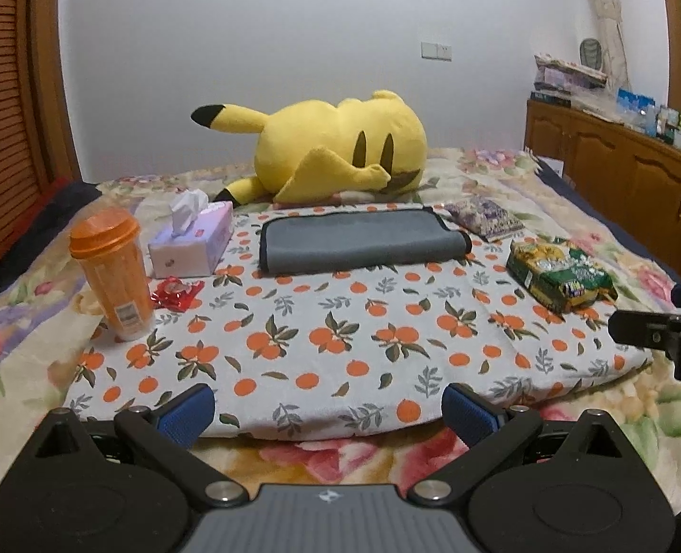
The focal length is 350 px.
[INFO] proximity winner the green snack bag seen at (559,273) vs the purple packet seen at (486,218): The green snack bag.
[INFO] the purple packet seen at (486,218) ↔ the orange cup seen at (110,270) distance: 573 mm.
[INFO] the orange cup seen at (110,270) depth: 304 mm.
